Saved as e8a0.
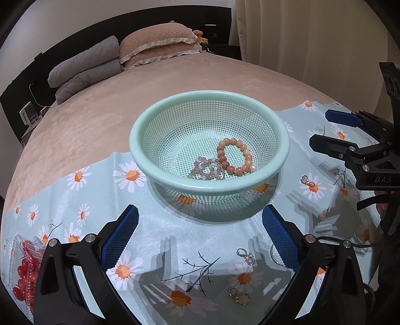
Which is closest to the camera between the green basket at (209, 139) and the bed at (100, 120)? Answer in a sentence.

Comparing the green basket at (209, 139) with the bed at (100, 120), the nearer to the camera is the green basket.

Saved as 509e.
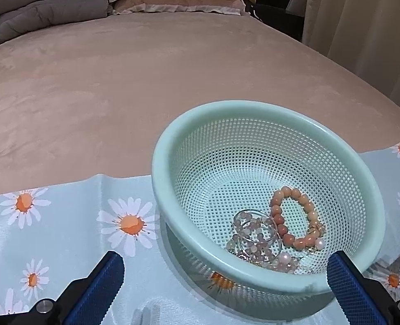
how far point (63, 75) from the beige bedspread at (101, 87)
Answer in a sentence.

Taking depth into account, point (63, 75) and the beige bedspread at (101, 87) are 136 millimeters apart.

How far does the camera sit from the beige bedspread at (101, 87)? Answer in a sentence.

Seen from the camera, the beige bedspread at (101, 87) lies at a depth of 417 millimeters.

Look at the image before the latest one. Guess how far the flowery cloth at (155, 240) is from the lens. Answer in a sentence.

The flowery cloth at (155, 240) lies at roughly 165 millimeters from the camera.

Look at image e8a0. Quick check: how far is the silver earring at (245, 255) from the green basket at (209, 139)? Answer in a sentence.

A straight line from the silver earring at (245, 255) to the green basket at (209, 139) would be 203 millimeters long.

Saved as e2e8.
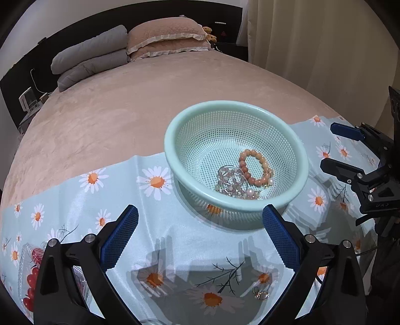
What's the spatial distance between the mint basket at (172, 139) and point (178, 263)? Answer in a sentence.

The distance separating the mint basket at (172, 139) and point (178, 263) is roughly 160 millimeters.

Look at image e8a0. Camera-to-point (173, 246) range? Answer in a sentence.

As far as I can tell, point (173, 246) is 161 millimeters from the camera.

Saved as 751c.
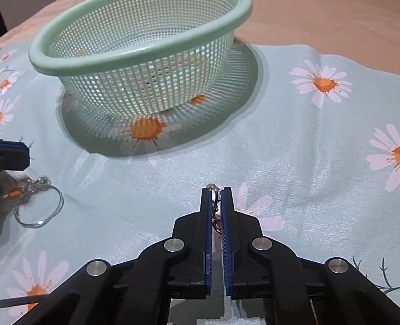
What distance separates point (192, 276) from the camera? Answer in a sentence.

The camera is separated from point (192, 276) by 72 millimeters.

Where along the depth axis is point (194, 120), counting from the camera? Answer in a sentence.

From where the picture was taken, point (194, 120) is about 193 millimeters away.

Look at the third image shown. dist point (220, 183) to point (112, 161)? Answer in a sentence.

From point (220, 183) to point (112, 161) it is 205 millimeters.

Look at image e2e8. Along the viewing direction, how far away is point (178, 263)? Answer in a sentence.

Point (178, 263) appears at a camera distance of 164 millimeters.

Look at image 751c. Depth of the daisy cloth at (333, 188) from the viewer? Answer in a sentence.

Looking through the camera, the daisy cloth at (333, 188) is about 142 millimeters away.

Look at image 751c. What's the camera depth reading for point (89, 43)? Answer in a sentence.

The estimated depth of point (89, 43) from the camera is 253 millimeters.

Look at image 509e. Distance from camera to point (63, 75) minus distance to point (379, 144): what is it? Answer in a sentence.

Relative to point (379, 144), point (63, 75) is further back by 75 millimeters.

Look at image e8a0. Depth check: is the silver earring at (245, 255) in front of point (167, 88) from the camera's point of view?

yes

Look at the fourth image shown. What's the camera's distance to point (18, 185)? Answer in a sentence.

Point (18, 185) appears at a camera distance of 173 millimeters.

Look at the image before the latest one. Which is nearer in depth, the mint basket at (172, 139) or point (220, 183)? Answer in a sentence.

Looking at the mint basket at (172, 139) and point (220, 183), what sits nearer the lens is the mint basket at (172, 139).

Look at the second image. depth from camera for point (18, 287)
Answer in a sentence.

Point (18, 287) lies at roughly 164 millimeters from the camera.

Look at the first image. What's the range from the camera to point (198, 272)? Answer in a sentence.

Point (198, 272) appears at a camera distance of 139 millimeters.

